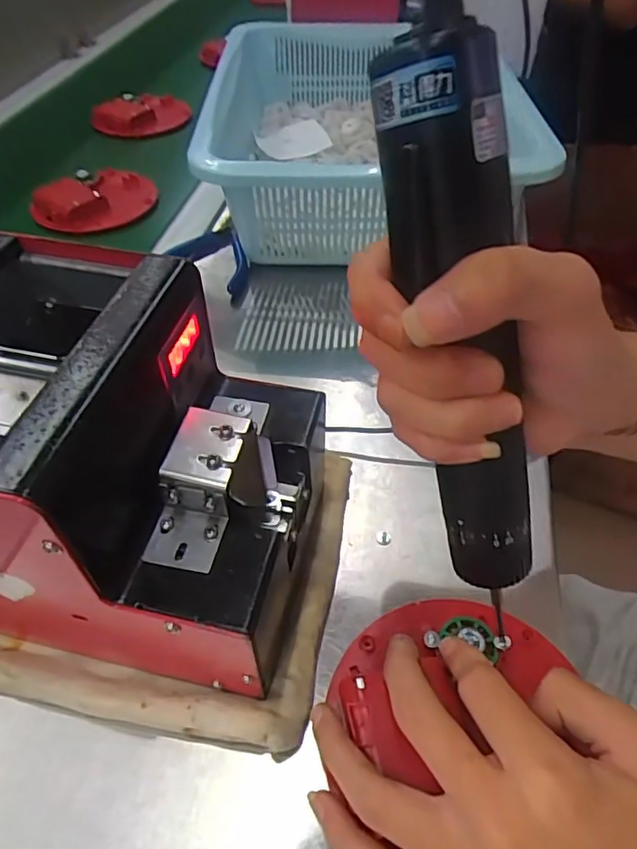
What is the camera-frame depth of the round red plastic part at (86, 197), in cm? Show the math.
Edges: (31, 215), (158, 190)
Physical size parallel to the image plane ≈ 13.1 cm
Size in the image = √((158 - 31)² + (215 - 190)²) = 129 px
Focal length ≈ 560 px
Distance from the camera = focal length · physical size / size in the image = 560 · 13.1 / 129 = 56.9 cm
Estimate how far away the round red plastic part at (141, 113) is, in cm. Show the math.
Edges: (90, 116), (192, 116)
Physical size parallel to the image plane ≈ 13.0 cm
Size in the image = 192 - 90 = 102 px
Distance from the camera = focal length · physical size / size in the image = 560 · 13.0 / 102 = 71.4 cm
